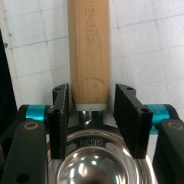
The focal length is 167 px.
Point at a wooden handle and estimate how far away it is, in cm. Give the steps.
Location: (89, 46)
Endpoints: (70, 53), (109, 52)
Size in pixels = sqrt((109 - 70)^2 + (53 - 52)^2) = 39 px
Physical size: about 2.1 cm
Depth = focal length * physical size / size in pixels = 167 * 2.1 / 39 = 9.0 cm
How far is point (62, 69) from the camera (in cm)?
11.2
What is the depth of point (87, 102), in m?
0.09
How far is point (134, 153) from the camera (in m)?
0.07
